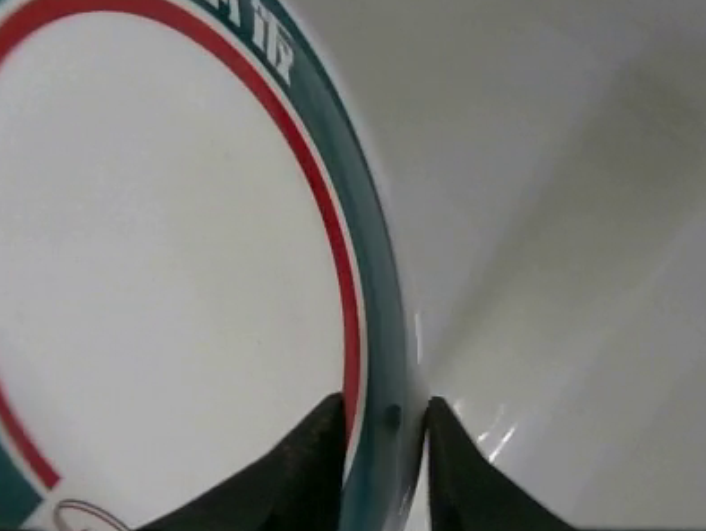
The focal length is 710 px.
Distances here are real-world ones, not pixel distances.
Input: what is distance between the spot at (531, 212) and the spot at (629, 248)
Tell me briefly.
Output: Straight line: 33 mm.
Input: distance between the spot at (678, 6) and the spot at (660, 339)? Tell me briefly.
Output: Roughly 100 mm in a straight line.
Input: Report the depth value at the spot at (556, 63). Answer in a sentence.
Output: I'd estimate 208 mm.
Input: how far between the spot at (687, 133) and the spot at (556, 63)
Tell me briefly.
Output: Around 45 mm.
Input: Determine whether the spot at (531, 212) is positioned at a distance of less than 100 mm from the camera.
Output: no
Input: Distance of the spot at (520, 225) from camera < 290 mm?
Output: yes
